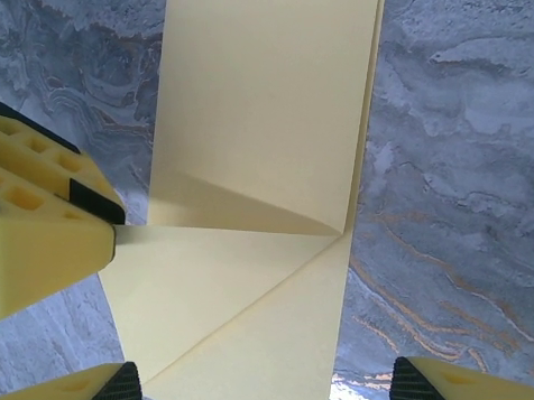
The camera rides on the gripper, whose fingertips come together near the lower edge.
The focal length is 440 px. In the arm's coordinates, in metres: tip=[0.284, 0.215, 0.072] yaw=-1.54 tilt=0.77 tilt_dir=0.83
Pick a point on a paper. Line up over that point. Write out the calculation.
Paper: at (226, 290)
Going straight down, the gripper lands at: (367, 333)
Offset right in the picture ≈ -0.058 m
Offset up in the picture ≈ 0.011 m
Picture right, in the arm's axes = (cos(yaw), sin(yaw)) = (cos(-1.54), sin(-1.54)) = (0.031, -1.000)
Picture up, in the arm's axes = (-sin(yaw), cos(yaw)) = (1.000, 0.031)
Move = offset right * picture right + offset up * picture up = -0.058 * (0.031, -1.000) + 0.011 * (1.000, 0.031) = (0.009, 0.058) m
New position = tip + move = (0.284, 0.215) + (0.009, 0.058) = (0.293, 0.273) m
Length of the move = sqrt(0.009^2 + 0.058^2) = 0.059 m
Lined up before the move (within 0.02 m)? 0.059 >= 0.02, so no
